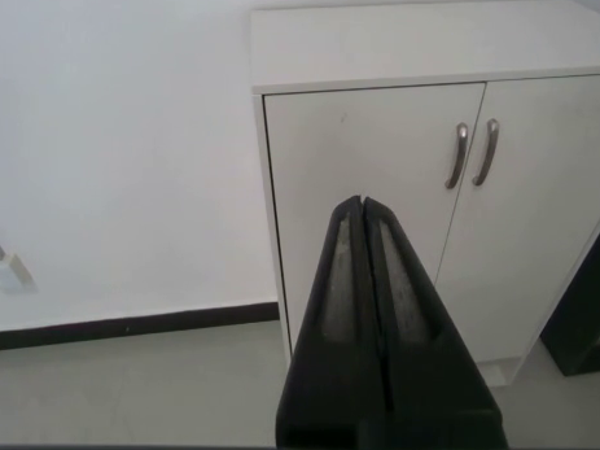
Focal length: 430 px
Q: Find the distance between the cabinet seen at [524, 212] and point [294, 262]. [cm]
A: My estimate is 32 cm.
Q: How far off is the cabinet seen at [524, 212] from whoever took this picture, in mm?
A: It's roughly 562 mm from the lens.
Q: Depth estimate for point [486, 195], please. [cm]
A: Its depth is about 54 cm.
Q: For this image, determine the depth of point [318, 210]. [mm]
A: Point [318, 210] sits about 510 mm away.
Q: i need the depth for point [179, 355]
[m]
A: Somewhere near 1.01 m.
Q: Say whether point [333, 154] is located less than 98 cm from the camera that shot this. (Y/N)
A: Y
